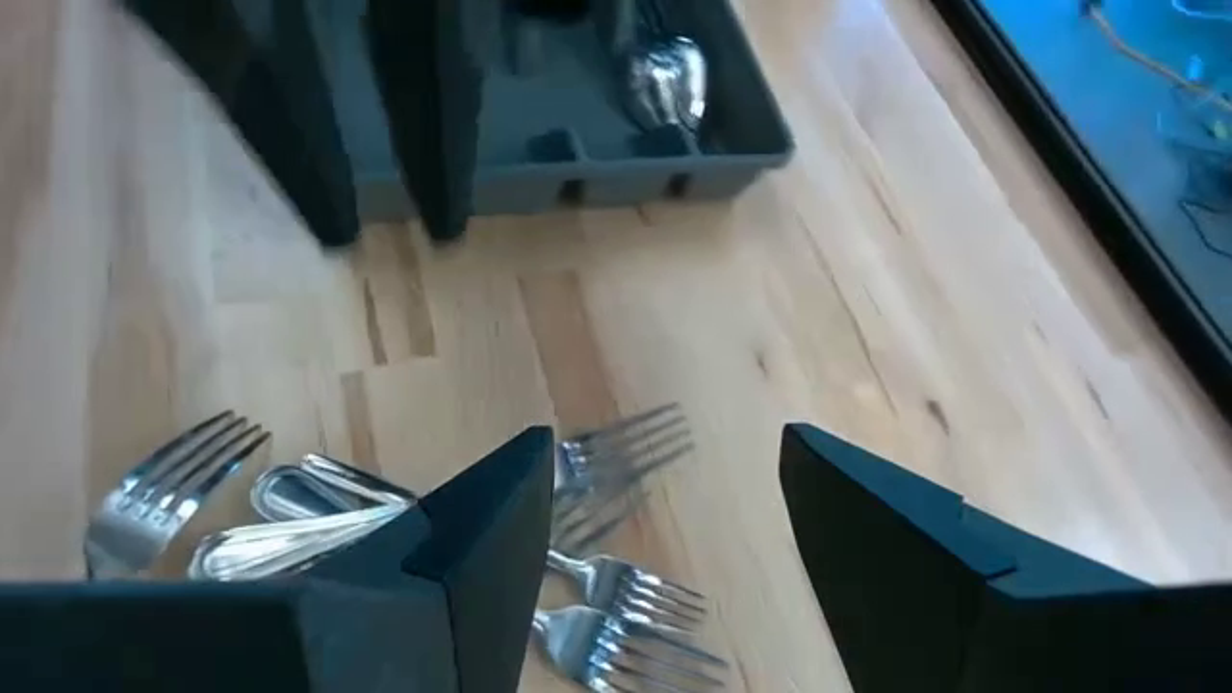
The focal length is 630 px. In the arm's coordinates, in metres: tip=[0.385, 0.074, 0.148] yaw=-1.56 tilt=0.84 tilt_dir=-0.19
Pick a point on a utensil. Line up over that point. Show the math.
Utensil: pixel (622, 590)
Where the gripper would land: (557, 568)
Gap right in the image ≈ 0.027 m
Gap up in the image ≈ -0.008 m
Image right, in the arm's axes = (cos(yaw), sin(yaw)) = (cos(-1.56), sin(-1.56)) = (0.011, -1.000)
Image up, in the arm's axes = (-sin(yaw), cos(yaw)) = (1.000, 0.011)
Move = gap right × image right + gap up × image up = 0.027 × (0.011, -1.000) + (-0.008) × (1.000, 0.011) = (-0.008, -0.027) m
Target = tip + move = (0.385, 0.074) + (-0.008, -0.027) = (0.377, 0.047) m
Distance to move = √((-0.008)² + (-0.027)²) = 0.028 m
Lined up before moving (within 0.02 m)? 0.028 ≥ 0.02, so no
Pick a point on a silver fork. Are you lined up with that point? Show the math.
Silver fork: pixel (147, 509)
Where the gripper would land: (557, 568)
Gap right in the image ≈ -0.154 m
Gap up in the image ≈ 0.015 m
Image right, in the arm's axes = (cos(yaw), sin(yaw)) = (cos(-1.56), sin(-1.56)) = (0.011, -1.000)
Image up, in the arm's axes = (-sin(yaw), cos(yaw)) = (1.000, 0.011)
Move = gap right × image right + gap up × image up = -0.154 × (0.011, -1.000) + 0.015 × (1.000, 0.011) = (0.013, 0.154) m
Target = tip + move = (0.385, 0.074) + (0.013, 0.154) = (0.398, 0.228) m
Distance to move = √(0.013² + 0.154²) = 0.155 m
Lined up (within 0.02 m)? 0.155 ≥ 0.02, so no
